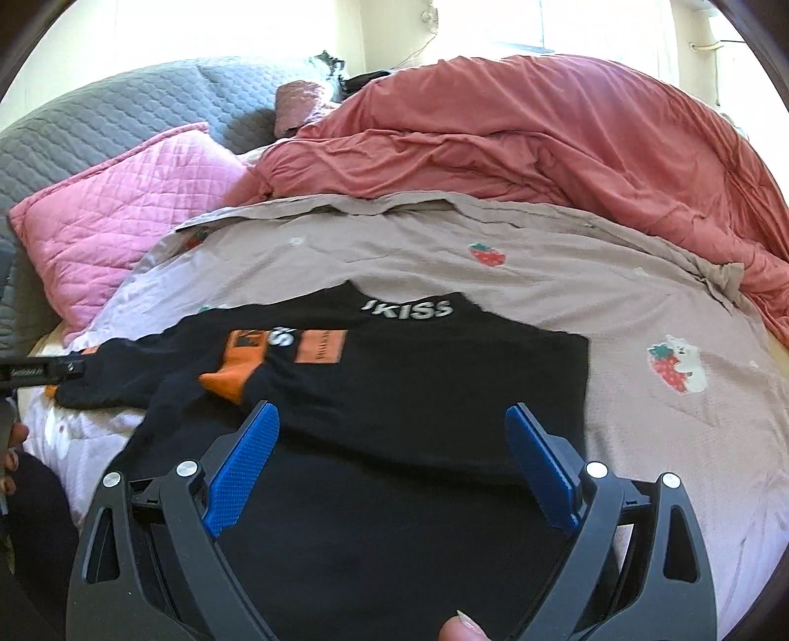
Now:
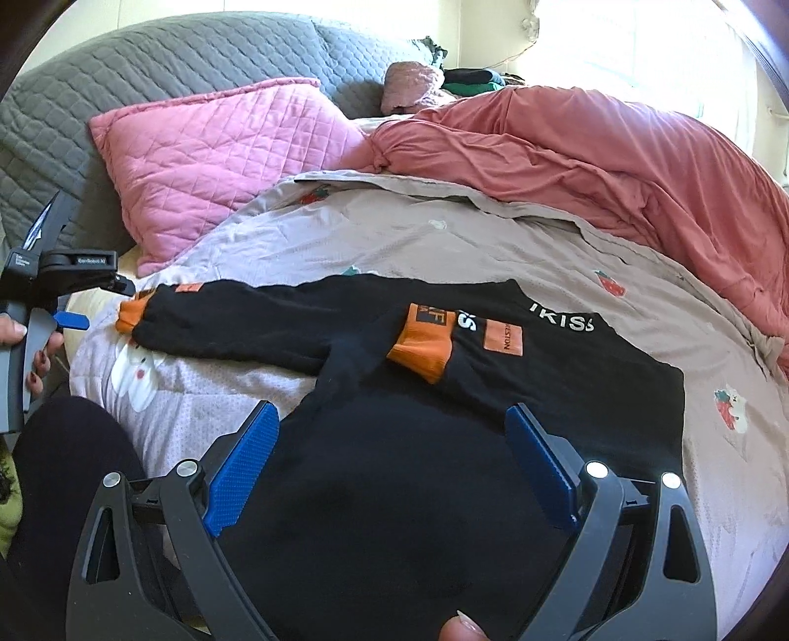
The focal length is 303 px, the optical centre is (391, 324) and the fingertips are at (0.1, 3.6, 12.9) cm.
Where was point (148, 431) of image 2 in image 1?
[67, 474]
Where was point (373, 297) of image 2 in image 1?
[212, 330]
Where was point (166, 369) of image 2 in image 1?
[74, 421]
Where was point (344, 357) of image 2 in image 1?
[168, 392]
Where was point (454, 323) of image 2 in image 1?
[266, 342]
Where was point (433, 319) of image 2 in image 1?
[248, 342]
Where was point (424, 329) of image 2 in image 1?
[236, 354]
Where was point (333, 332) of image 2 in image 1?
[172, 370]
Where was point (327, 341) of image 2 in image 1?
[163, 380]
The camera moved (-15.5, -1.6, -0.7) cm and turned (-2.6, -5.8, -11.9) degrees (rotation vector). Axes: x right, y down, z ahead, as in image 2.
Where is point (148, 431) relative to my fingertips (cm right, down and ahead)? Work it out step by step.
In image 1: (67, 474)
Lens distortion: too large to triangulate
Depth by eye ≈ 20.8 cm
Right of the camera ≈ -23.5 cm
Down from the camera ≈ 10.3 cm
Offset = (right, down, depth) - fingertips = (-23.5, 10.3, 20.8) - (0.1, 3.6, 12.9) = (-23.6, 6.7, 7.9) cm
Between the fingers? no
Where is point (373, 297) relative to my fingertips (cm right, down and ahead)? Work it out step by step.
In image 1: (212, 330)
Lens distortion: too large to triangulate
Depth by eye ≈ 33.4 cm
Right of the camera = (x - centre x) × depth / focal length = (373 - 391) × 33.4 / 303 = -2.0 cm
Down from the camera = (y - centre y) × depth / focal length = (297 - 324) × 33.4 / 303 = -3.0 cm
Offset = (right, down, depth) - fingertips = (-2.0, -3.0, 33.4) - (0.1, 3.6, 12.9) = (-2.1, -6.6, 20.5) cm
Between the fingers? no
